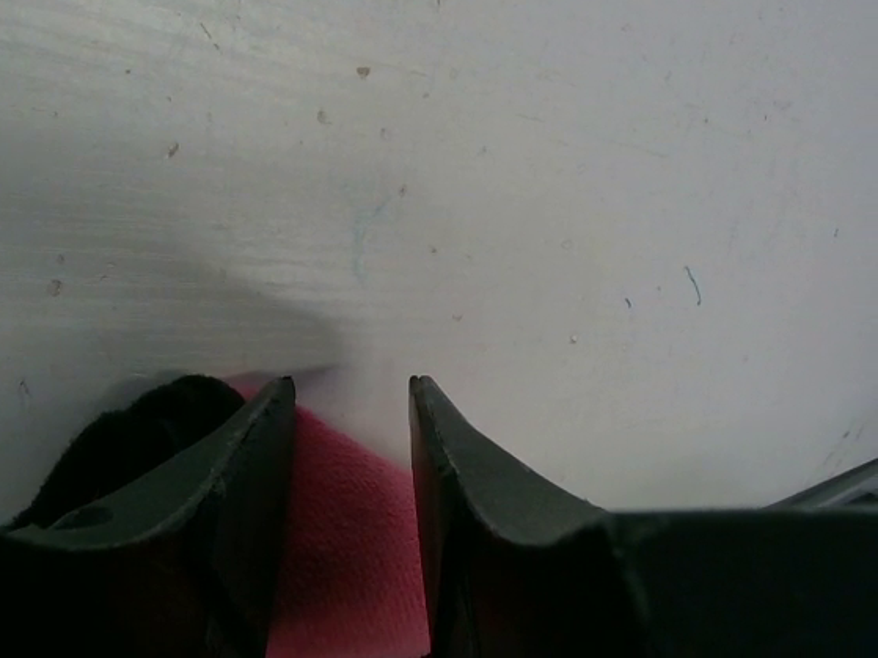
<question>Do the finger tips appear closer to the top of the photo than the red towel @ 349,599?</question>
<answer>yes</answer>
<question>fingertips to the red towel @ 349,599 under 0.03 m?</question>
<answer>no</answer>
